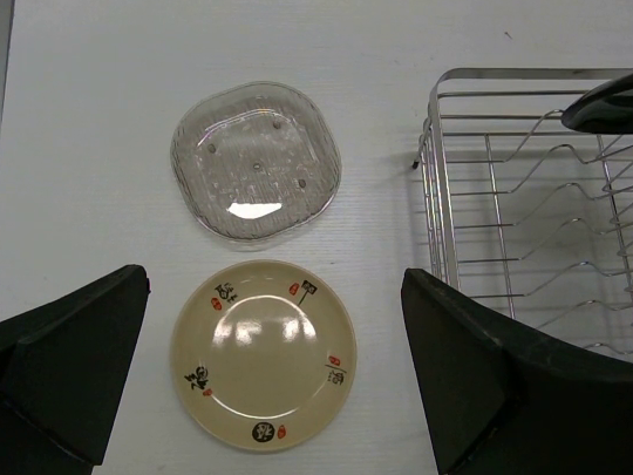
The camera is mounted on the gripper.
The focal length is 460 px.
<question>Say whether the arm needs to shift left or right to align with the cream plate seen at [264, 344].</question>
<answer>Hmm, left.</answer>
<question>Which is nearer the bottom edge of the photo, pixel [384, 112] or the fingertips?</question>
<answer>The fingertips are closer to the bottom edge than pixel [384, 112].</answer>
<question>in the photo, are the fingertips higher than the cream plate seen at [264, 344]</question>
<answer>Yes.</answer>
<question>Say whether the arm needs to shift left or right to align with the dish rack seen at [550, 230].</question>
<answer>I'd say right.</answer>
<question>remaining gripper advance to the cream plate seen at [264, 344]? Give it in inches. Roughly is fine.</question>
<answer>That'd be 3 inches.</answer>
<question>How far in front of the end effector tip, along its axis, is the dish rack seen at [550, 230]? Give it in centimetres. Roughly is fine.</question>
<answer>Estimated 19 centimetres.</answer>
